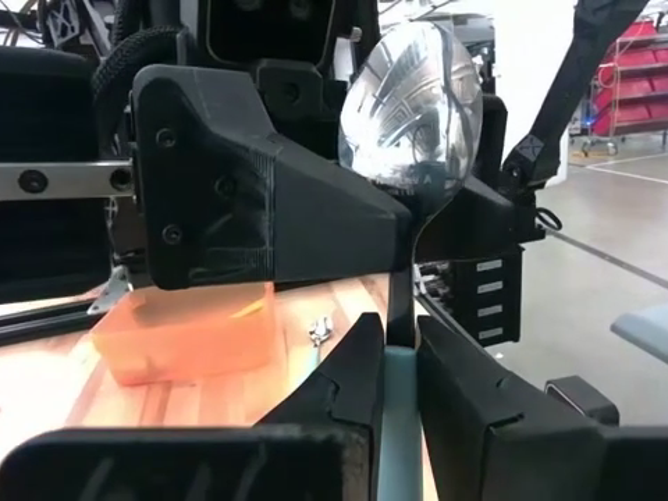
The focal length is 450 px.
1. Estimate how far from the lens the silver-bowled spoon at pixel [411, 107] is. Tell me briefly.
Estimated at 8.7 centimeters.
2. Could you estimate how far the point at [3, 245] is from the camera? Tell me briefly.
12.0 centimeters.
3. Tell me the distance from the viewpoint to the point at [329, 337]. Tell me briefly.
54.0 centimeters or so.
4. Depth comparison between the point at [301, 408] and the point at [638, 80]: which is farther? Answer in a sentence.
The point at [638, 80] is deeper.
5. What depth does the camera see the point at [369, 231] at? Answer in a sentence.
Its depth is about 8.7 centimeters.
6. Need to know the nearer one: the point at [660, 153] or the point at [0, 81]. Answer in a sentence.
Pretty sure it's the point at [0, 81].
7. need distance the silver-bowled spoon at pixel [411, 107] to the point at [638, 80]
Answer in a sentence.
I'd say 588.2 centimeters.
